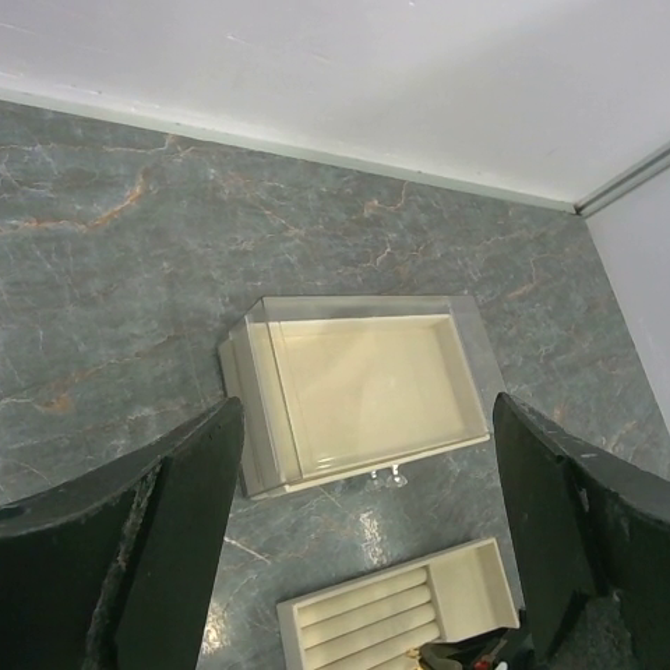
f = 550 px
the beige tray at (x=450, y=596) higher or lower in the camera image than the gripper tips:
lower
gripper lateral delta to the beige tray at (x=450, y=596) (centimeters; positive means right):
8
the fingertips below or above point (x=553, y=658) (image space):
above
